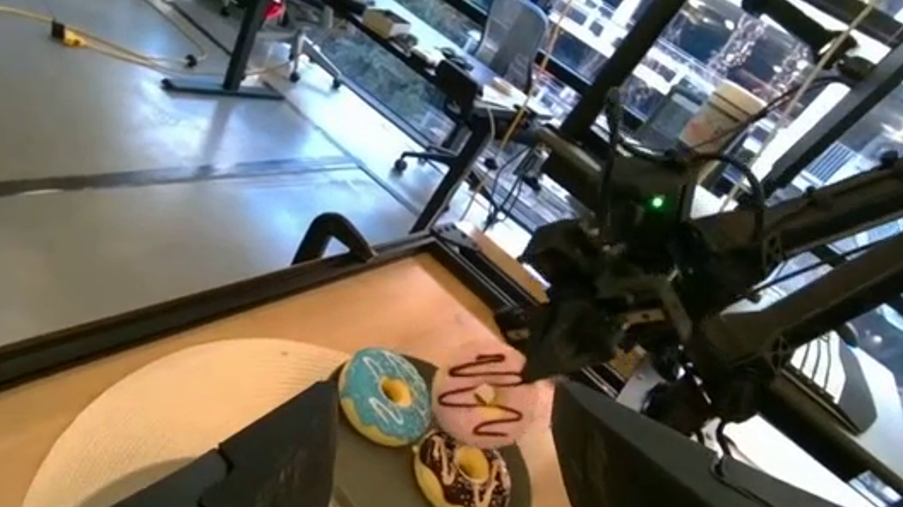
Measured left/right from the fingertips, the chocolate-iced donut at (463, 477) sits 51 mm right.
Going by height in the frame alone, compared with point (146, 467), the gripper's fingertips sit higher.
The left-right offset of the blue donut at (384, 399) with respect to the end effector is 9 mm left.
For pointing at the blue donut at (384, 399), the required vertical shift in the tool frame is down.
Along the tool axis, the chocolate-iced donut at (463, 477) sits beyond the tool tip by 258 mm.
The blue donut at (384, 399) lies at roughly 437 mm from the camera.
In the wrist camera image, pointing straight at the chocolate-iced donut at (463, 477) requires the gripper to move down.
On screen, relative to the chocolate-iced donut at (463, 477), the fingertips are higher.
